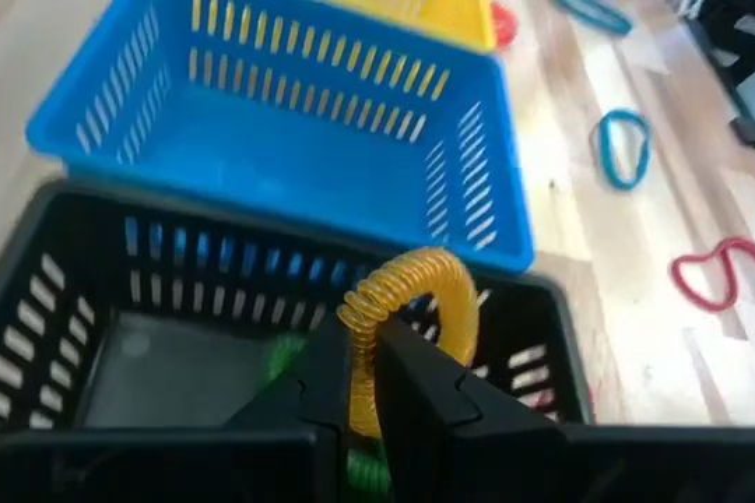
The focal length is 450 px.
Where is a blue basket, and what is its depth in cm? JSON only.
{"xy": [278, 106], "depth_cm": 22.4}
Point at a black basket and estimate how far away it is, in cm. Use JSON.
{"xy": [132, 266], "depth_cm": 14.0}
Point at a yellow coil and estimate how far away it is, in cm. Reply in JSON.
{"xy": [427, 271], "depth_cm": 10.3}
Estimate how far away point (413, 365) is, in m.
0.08
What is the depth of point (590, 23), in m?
0.38
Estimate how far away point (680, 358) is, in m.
0.21
